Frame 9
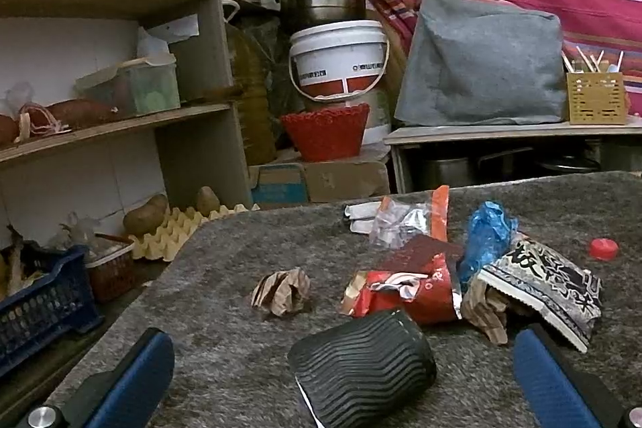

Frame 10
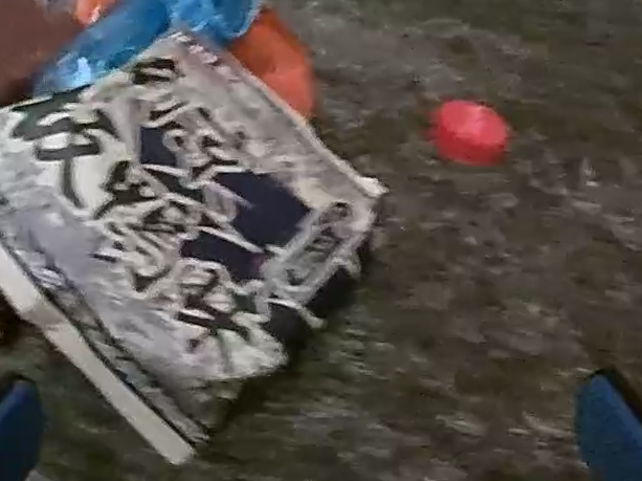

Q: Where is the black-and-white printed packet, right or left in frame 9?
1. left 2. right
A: 2.
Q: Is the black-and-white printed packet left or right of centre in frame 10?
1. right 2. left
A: 2.
